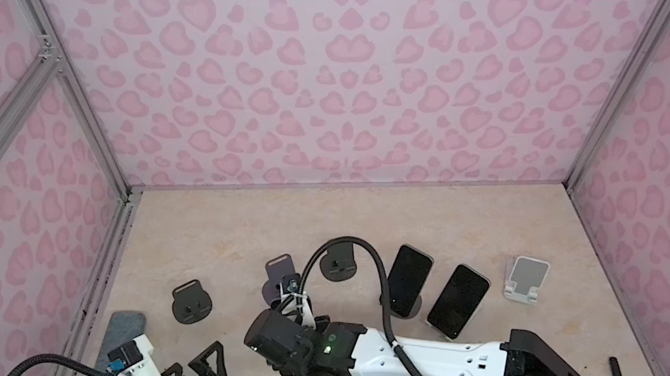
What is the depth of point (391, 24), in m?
0.950
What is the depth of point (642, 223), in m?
1.029
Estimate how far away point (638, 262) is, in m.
1.036
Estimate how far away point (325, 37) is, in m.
0.962
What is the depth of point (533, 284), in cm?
98.8
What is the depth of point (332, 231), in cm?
114.7
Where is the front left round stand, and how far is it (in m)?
(190, 304), 0.961 m
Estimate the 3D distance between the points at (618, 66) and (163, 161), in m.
1.073
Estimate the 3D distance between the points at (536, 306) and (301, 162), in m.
0.644
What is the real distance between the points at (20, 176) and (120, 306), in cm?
32.4
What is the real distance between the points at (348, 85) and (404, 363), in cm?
69.3
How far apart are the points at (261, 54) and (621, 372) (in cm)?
95.6
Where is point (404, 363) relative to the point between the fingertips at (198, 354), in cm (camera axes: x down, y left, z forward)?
-4.4, -28.6, -19.6
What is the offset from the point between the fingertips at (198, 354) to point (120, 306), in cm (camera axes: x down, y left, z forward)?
-2.8, 24.0, 27.7
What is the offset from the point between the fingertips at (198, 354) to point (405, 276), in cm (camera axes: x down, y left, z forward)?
-10.1, -35.4, 19.6
